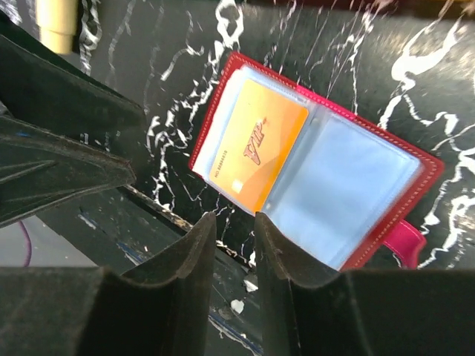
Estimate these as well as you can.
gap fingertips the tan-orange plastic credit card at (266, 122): 8.4cm
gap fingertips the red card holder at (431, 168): 11.9cm
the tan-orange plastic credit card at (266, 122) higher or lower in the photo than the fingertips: higher
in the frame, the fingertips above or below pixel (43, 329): above
